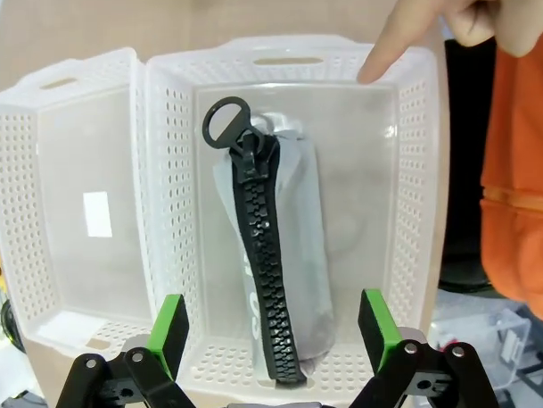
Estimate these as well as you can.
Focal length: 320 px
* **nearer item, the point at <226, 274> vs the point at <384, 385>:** the point at <384, 385>
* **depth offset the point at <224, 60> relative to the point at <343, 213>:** -2.7 inches
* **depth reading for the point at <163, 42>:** 11.3 inches
